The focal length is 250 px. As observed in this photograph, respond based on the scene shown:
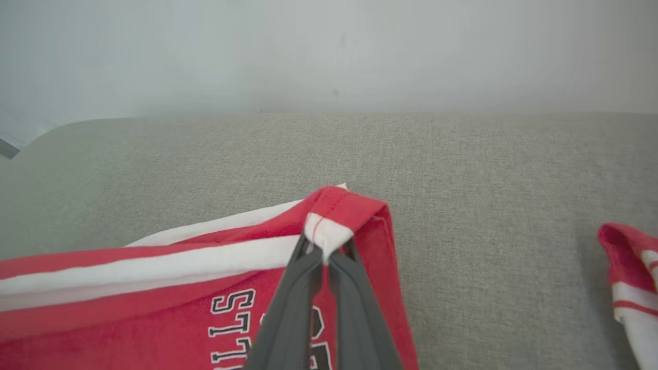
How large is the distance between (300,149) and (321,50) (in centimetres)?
23.2

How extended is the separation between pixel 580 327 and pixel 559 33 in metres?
0.34

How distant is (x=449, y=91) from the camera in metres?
0.41

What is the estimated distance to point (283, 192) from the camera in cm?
22.7

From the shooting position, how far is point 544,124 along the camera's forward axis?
224mm

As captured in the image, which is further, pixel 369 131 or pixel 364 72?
pixel 364 72

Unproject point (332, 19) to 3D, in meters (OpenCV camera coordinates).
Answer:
(0.006, -0.235, 0.361)

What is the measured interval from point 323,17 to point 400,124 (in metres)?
0.22

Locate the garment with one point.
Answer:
(154,318)

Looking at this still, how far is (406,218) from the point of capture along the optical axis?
191 mm

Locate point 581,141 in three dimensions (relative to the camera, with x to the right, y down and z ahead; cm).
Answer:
(21.4, -3.5, 20.6)

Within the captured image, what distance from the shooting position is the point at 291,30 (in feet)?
1.28

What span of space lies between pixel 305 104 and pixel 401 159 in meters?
0.33

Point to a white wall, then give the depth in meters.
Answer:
(329, 51), 0.403 meters

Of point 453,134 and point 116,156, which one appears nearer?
point 453,134

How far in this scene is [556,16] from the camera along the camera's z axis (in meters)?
0.29

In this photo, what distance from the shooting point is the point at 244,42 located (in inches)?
16.90

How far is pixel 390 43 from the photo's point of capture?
36.8 centimetres
